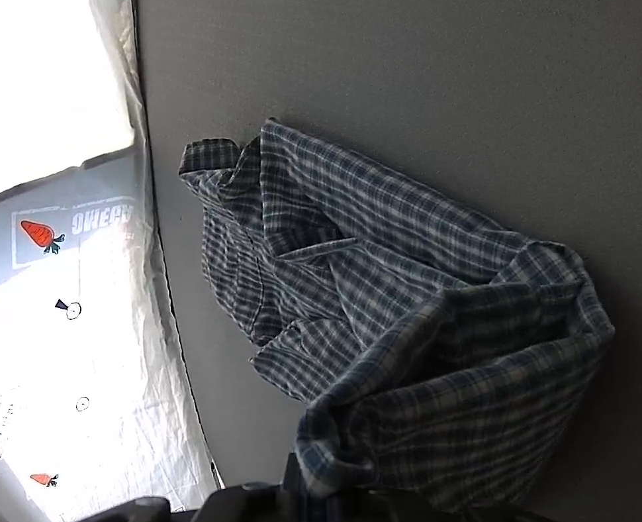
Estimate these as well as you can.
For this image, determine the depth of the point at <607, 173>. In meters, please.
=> 0.19 m
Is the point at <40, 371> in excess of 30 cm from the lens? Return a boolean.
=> true
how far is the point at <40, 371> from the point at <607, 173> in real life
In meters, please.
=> 0.75 m
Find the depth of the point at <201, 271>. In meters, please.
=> 0.61 m
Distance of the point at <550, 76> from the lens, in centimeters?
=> 20 cm
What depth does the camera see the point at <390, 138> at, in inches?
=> 11 in
